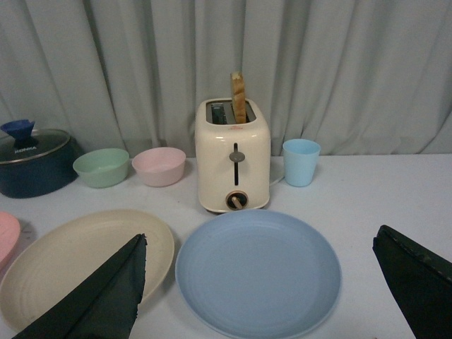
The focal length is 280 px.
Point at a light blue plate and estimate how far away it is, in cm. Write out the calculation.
Position in the image: (258, 273)
Edges: (176, 274), (340, 274)
Size in pixels = 340 − 176 = 164 px
Real size ≈ 21.8 cm
Distance = focal length × real size ÷ size in pixels = 280 × 21.8 ÷ 164 = 37.2 cm
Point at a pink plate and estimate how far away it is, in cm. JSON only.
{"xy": [10, 226], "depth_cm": 48.5}
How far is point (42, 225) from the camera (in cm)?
52.0
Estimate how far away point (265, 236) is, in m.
0.461
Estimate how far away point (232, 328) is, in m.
0.330
